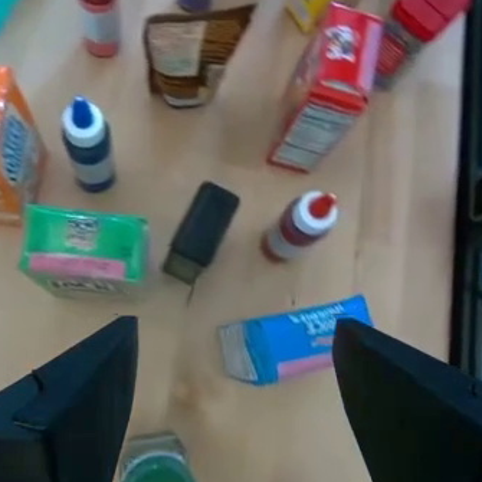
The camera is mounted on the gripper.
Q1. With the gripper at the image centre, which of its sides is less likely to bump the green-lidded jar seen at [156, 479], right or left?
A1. Right

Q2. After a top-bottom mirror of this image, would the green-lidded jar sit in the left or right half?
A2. Left

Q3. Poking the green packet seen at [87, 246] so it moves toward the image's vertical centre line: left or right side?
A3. Left

